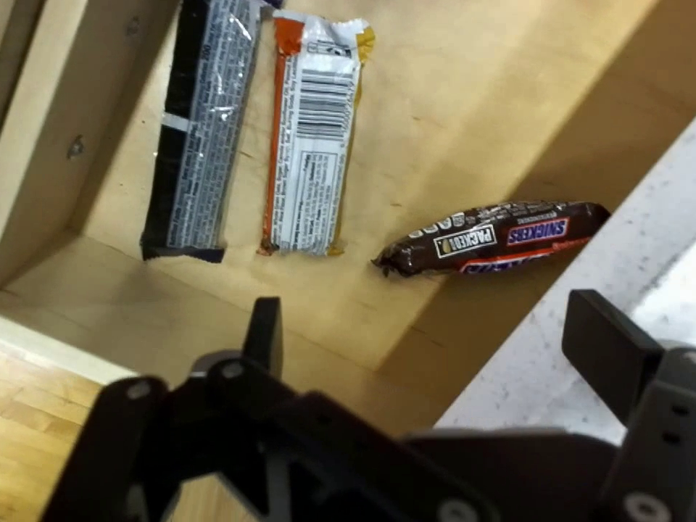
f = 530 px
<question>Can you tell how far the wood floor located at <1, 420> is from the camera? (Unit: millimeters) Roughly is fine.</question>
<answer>Maybe 1212 mm.</answer>
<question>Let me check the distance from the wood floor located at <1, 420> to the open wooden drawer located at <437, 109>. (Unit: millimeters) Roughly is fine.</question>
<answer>That's roughly 1348 mm.</answer>
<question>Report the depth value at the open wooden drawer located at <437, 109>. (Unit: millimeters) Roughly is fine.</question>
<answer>It's roughly 278 mm from the lens.</answer>
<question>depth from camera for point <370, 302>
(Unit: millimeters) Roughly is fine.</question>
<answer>The depth is 325 mm.</answer>
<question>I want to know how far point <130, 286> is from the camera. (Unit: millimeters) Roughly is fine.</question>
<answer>About 279 mm.</answer>
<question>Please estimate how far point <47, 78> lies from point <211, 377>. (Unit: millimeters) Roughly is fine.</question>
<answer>Roughly 130 mm.</answer>
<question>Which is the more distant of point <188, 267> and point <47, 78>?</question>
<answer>Probably point <188, 267>.</answer>
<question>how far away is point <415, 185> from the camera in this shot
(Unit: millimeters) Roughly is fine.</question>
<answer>The depth is 295 mm.</answer>
